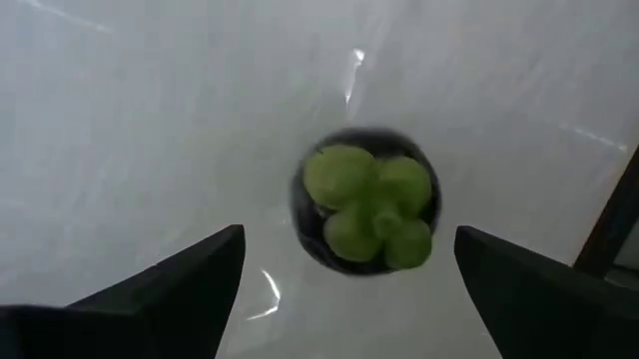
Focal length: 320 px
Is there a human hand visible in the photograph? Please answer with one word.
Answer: No
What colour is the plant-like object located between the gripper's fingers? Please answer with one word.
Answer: Green
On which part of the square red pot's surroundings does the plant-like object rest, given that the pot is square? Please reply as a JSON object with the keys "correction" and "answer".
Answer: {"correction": "The pot is round and dark, not square and red.", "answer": "It stands on a pale, shiny surface."}
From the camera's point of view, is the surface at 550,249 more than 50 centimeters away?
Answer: No.
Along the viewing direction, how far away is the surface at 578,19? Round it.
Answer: 18 centimeters.
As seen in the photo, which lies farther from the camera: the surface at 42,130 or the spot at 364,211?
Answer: The surface at 42,130 is the farther one.
